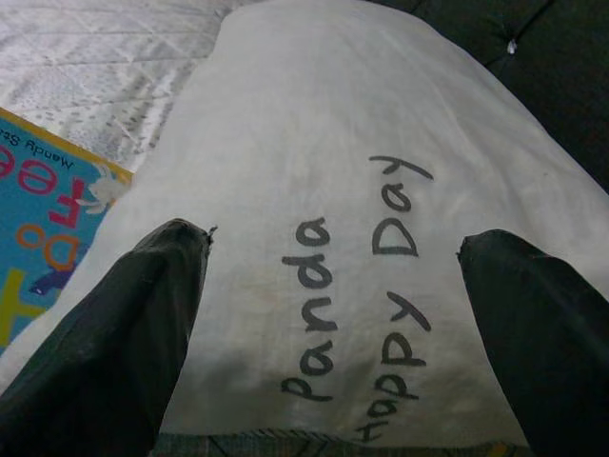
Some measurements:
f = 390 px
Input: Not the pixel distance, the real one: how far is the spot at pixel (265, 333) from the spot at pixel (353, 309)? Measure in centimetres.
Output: 3.9
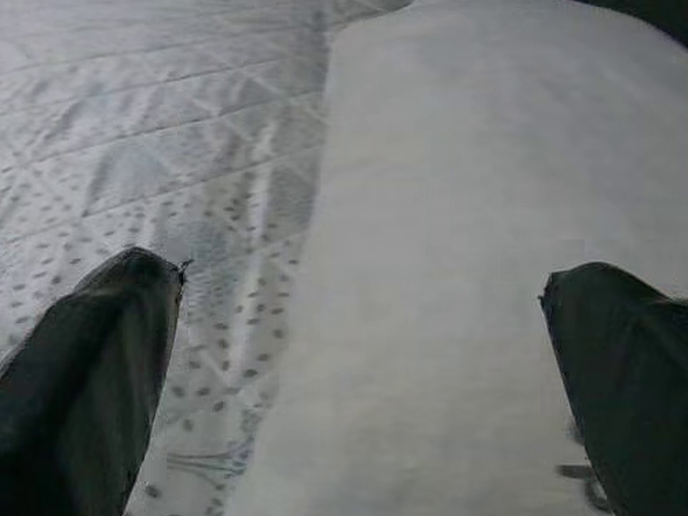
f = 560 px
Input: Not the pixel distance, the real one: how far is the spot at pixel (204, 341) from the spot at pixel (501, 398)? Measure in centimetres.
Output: 22.1
